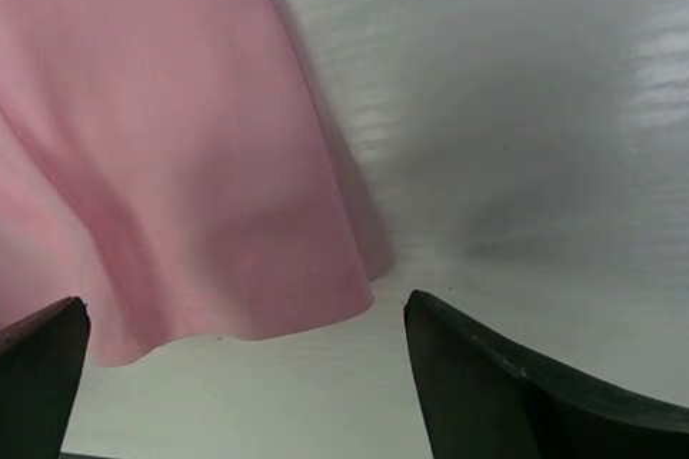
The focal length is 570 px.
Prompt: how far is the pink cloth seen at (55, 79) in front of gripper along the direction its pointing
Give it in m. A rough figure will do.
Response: about 0.07 m

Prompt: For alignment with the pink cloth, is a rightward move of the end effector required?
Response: no

